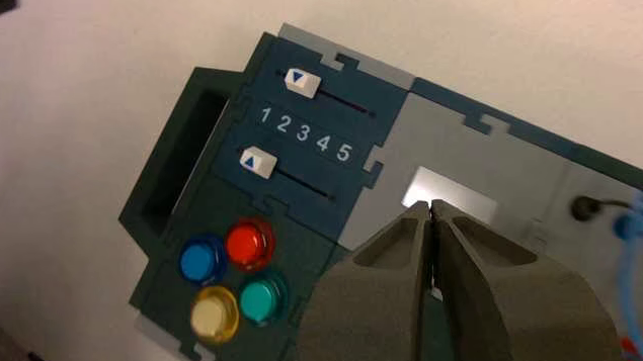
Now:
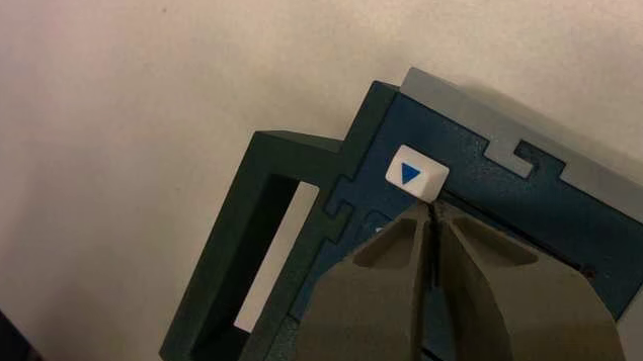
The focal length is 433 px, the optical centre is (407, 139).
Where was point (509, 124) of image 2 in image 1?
[332, 45]
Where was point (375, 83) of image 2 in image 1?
[264, 33]
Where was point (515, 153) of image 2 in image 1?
[335, 59]
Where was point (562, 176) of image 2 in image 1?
[357, 67]
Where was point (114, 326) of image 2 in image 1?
[67, 278]
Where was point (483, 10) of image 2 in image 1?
[347, 19]
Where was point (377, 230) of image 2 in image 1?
[263, 111]
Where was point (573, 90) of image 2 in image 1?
[400, 61]
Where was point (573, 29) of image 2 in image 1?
[398, 27]
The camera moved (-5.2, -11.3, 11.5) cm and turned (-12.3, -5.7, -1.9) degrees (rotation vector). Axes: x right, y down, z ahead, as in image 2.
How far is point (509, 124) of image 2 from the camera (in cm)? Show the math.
In image 1: (332, 45)
Lens distortion: small
Without the rotation = (332, 45) rotated by (12.3, 5.7, 1.9) degrees = (377, -59)
Parallax in y = -59 - 124 = -183 px
Pixels from centre = -59 - 139 = -198 px
Depth = (focal length * move down - pixels from centre * move ahead) / parallax = (433 * (-11.3) - (-198) * 11.5) / (-183) = (-4892.9 - (-2277)) / (-183) = -2615.9 / (-183) = 14.3 cm
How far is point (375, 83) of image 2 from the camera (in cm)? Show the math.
In image 1: (264, 33)
Lens distortion: small
Without the rotation = (264, 33) rotated by (12.3, 5.7, 1.9) degrees = (306, -72)
Parallax in y = -72 - 83 = -155 px
Pixels from centre = -72 - 139 = -211 px
Depth = (focal length * move down - pixels from centre * move ahead) / parallax = (433 * (-11.3) - (-211) * 11.5) / (-155) = (-4892.9 - (-2426.5)) / (-155) = -2466.4 / (-155) = 15.9 cm
